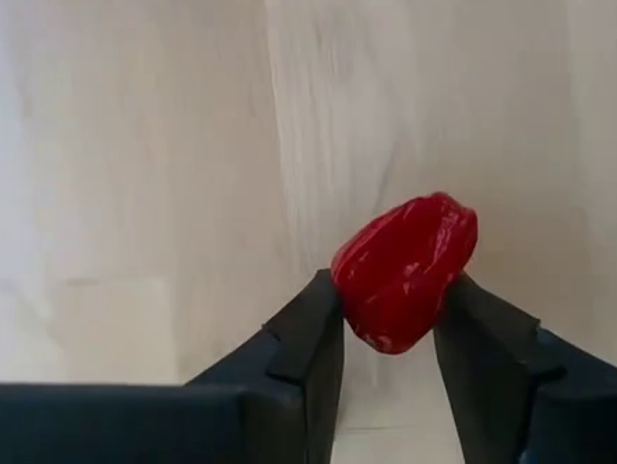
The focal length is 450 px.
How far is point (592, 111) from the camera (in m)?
0.129
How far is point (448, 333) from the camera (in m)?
0.095
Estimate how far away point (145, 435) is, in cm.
3.5
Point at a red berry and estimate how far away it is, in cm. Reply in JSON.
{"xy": [405, 271], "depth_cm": 9.3}
